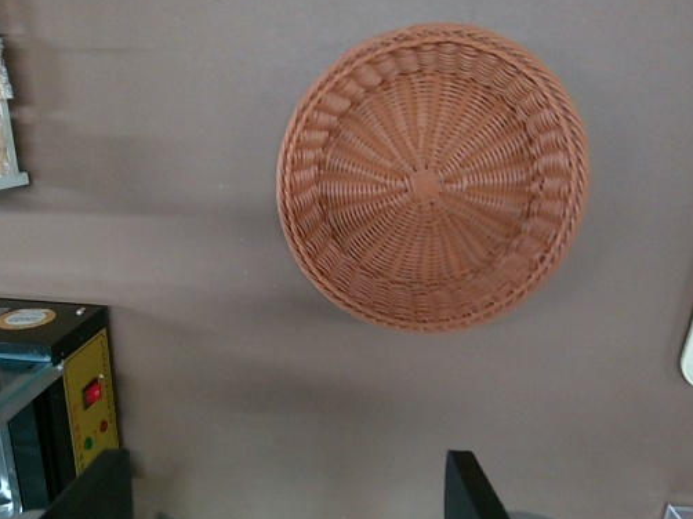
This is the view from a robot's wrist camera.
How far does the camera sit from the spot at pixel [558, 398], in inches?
24.6 inches
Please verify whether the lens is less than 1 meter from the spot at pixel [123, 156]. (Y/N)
Y
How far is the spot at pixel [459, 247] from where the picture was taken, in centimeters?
57.5 centimeters
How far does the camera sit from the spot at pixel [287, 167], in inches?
20.6 inches
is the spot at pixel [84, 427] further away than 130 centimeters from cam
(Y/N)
N
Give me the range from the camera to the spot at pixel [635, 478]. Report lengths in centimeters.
64.5 centimeters
